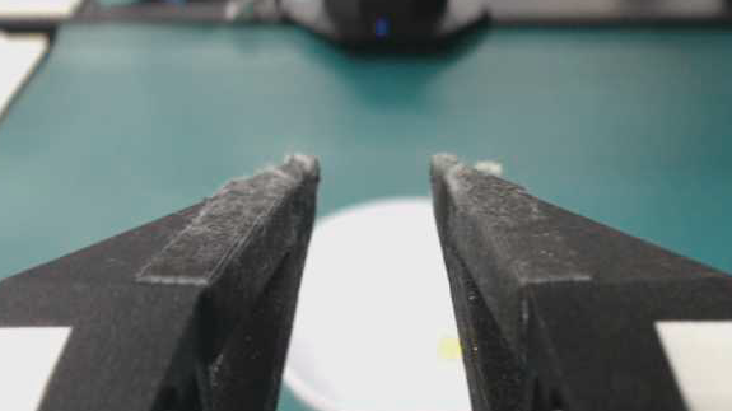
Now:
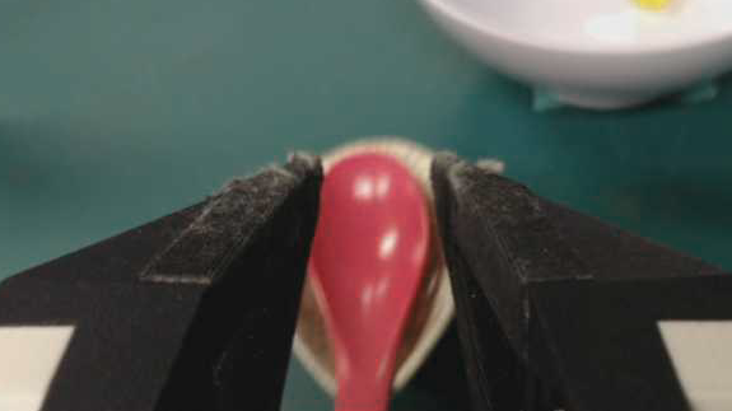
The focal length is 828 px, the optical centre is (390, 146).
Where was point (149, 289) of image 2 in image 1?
on the gripper
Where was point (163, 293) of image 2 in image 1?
on the gripper
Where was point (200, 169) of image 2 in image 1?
out of view
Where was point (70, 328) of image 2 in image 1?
on the gripper
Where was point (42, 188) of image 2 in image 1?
out of view
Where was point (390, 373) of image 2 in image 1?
out of view
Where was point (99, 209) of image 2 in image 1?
out of view
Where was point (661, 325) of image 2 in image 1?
on the gripper
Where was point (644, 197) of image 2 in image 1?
out of view
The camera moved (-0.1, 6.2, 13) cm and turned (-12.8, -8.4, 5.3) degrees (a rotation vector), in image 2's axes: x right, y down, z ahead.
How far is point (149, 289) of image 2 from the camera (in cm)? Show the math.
In image 1: it moves with the camera, so can't triangulate
Estimated depth ≈ 8.7 cm
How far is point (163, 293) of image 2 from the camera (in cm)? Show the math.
In image 1: it moves with the camera, so can't triangulate
Estimated depth ≈ 8.6 cm
